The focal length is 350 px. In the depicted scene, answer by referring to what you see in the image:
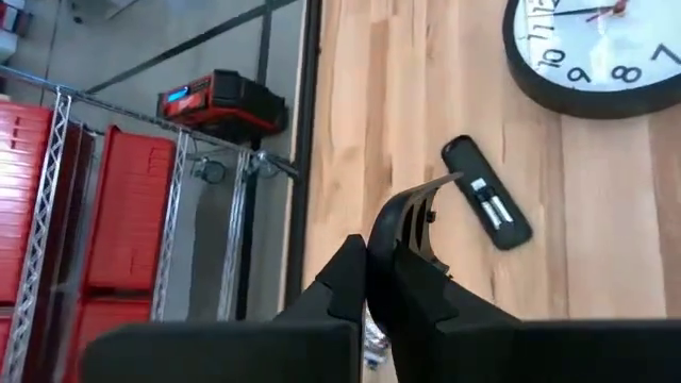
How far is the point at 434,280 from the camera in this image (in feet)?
0.24

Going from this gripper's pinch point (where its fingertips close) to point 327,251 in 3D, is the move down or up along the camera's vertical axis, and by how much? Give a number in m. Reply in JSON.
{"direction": "down", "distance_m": 0.062}

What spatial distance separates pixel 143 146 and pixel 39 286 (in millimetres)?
547

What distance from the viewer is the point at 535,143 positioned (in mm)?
416

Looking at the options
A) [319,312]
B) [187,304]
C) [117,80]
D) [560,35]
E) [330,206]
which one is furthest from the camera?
[117,80]

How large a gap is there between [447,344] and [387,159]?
432 mm

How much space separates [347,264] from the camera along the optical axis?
0.268ft

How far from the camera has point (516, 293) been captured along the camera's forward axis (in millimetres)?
394

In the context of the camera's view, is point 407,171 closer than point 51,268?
Yes

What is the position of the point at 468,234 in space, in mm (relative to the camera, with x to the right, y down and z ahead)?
(162, 51, 443)

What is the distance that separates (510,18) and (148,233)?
1273 millimetres

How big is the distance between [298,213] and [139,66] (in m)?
2.91

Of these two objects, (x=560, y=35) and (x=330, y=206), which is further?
(x=330, y=206)

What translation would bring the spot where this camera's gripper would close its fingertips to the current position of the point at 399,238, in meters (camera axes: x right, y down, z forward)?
(0.006, -0.007, -0.010)

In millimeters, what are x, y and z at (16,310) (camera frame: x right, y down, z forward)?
(-874, 308, 914)

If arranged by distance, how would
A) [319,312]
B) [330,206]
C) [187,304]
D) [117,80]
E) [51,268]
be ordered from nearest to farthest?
[319,312] < [330,206] < [51,268] < [187,304] < [117,80]

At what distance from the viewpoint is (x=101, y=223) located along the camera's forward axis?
1.18 meters

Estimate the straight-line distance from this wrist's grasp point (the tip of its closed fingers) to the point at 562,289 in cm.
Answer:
35.5

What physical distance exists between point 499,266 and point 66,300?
4.155 feet

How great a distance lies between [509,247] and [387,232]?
362mm

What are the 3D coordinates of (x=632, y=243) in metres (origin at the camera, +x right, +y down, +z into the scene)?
(0.294, 0.049, 0.346)

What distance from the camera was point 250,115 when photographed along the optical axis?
1.53m

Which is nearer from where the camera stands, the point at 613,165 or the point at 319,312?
the point at 319,312

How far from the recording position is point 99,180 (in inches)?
47.07

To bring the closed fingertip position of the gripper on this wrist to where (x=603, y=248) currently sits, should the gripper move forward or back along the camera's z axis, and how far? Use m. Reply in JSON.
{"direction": "forward", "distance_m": 0.249}

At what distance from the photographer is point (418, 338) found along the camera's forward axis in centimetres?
6.5

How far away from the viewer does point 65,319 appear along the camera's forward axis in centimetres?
105.9
